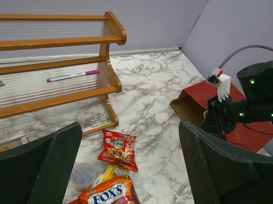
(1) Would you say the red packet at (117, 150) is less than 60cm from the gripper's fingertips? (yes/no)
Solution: yes
